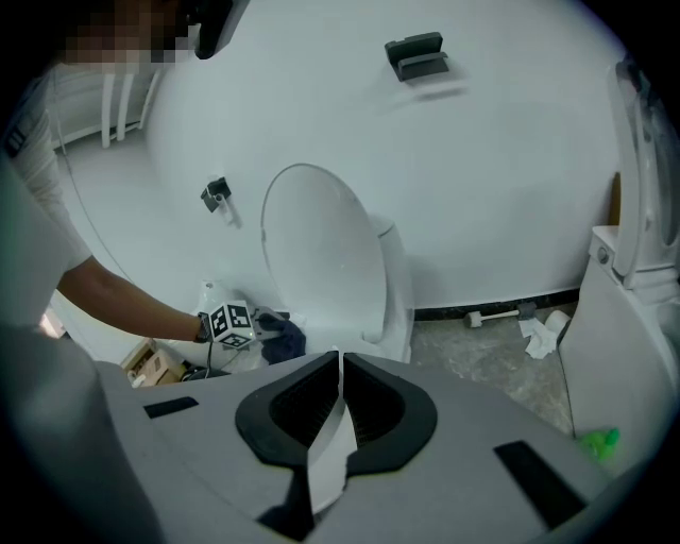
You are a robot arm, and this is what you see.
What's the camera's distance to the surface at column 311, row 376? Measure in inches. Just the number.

3.1

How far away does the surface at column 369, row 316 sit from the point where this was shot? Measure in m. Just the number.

0.372

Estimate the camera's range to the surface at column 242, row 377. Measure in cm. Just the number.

6.7

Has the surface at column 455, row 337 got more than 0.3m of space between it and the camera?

Yes

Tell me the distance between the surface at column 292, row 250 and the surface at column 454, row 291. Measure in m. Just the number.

0.692

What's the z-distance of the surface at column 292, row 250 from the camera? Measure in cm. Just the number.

40.9

